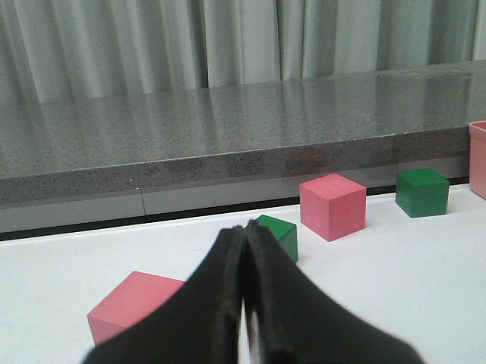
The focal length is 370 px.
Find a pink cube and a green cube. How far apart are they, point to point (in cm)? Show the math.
Pink cube: pixel (332, 200), depth ≈ 45.2 cm
Green cube: pixel (422, 189), depth ≈ 48.9 cm
Difference in the image plane ≈ 12.6 cm
Depth difference = 48.9 - 45.2 = 3.7 cm
Total distance = √(difference in the image plane² + depth difference²) = √(12.6² + 3.7²) = 13.1 cm
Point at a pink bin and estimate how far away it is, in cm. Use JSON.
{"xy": [474, 166], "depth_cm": 54.0}
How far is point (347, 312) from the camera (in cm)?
7.1
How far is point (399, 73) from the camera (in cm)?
107.4
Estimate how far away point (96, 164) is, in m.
0.532
